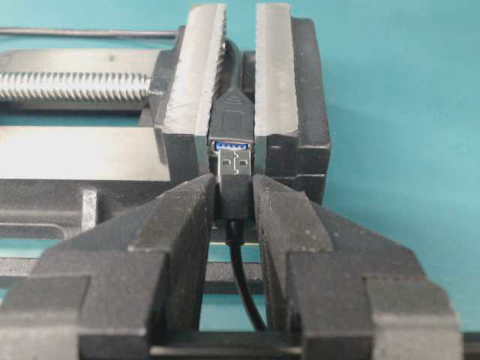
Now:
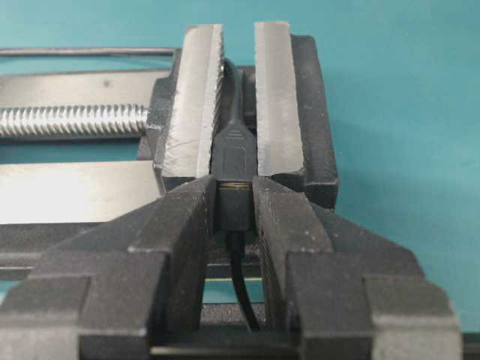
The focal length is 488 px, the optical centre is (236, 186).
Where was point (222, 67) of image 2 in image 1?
[223, 45]
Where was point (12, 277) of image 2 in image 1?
[11, 235]
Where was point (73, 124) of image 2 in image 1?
[78, 90]
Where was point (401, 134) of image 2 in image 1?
[394, 119]
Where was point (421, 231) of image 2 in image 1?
[409, 206]
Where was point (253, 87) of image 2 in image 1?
[253, 64]
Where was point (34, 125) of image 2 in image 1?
[41, 89]
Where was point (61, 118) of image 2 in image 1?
[67, 83]
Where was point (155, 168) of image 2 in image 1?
[156, 129]
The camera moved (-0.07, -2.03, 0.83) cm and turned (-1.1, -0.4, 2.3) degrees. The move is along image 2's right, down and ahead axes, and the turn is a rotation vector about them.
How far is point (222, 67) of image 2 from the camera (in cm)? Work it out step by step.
Same point in image 1: (223, 45)
Lens distortion: small
Without the rotation = (223, 45) rotated by (1.1, 0.4, -2.3) degrees = (220, 35)
Disparity in y = 35 - 67 = -32 px
Pixels from centre = 35 - 186 = -151 px
Depth = (focal length * move down - pixels from centre * move ahead) / disparity = (488 * (-2.03) - (-151) * 0.83) / (-32) = (-990.64 - (-125.33)) / (-32) = -865.31 / (-32) = 27.0 cm
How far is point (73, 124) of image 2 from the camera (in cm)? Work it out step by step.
Same point in image 1: (78, 90)
Lens distortion: small
Without the rotation = (78, 90) rotated by (1.1, 0.4, -2.3) degrees = (77, 87)
Disparity in y = 87 - 124 = -37 px
Pixels from centre = 87 - 186 = -99 px
Depth = (focal length * move down - pixels from centre * move ahead) / disparity = (488 * (-2.03) - (-99) * 0.83) / (-37) = (-990.64 - (-82.17)) / (-37) = -908.47 / (-37) = 24.6 cm
